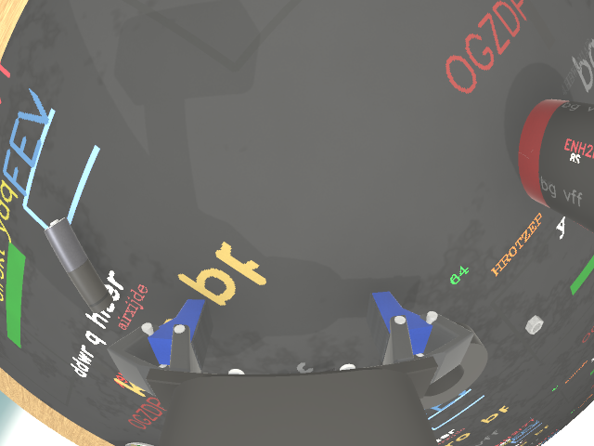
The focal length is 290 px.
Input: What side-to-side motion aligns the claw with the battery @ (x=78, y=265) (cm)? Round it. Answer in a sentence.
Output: The left-right offset of the battery @ (x=78, y=265) with respect to the end effector is 10 cm left.
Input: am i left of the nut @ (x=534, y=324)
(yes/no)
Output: yes
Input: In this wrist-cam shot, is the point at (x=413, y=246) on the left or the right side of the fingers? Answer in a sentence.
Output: In this image, the point at (x=413, y=246) sits on the gripper's right.
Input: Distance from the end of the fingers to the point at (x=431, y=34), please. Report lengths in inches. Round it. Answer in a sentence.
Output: Distance from the claw tips to the point at (x=431, y=34) is estimated at 5 in.
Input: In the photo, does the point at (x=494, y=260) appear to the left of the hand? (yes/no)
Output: no
